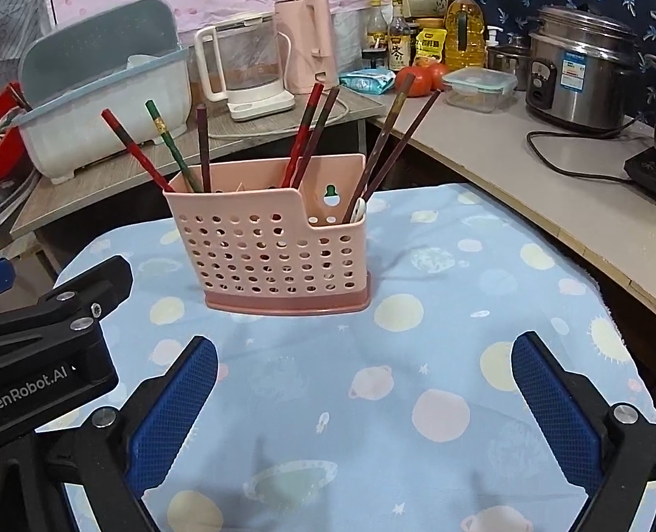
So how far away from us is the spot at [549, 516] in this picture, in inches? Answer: About 7.3 in from the camera.
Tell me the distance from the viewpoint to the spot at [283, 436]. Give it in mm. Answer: Depth: 279 mm.
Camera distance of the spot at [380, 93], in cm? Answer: 84.4 cm or so.
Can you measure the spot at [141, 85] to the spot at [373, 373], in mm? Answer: Somewhere around 644 mm.
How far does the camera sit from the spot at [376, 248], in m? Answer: Its depth is about 0.448 m.
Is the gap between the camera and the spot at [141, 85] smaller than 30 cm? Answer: no
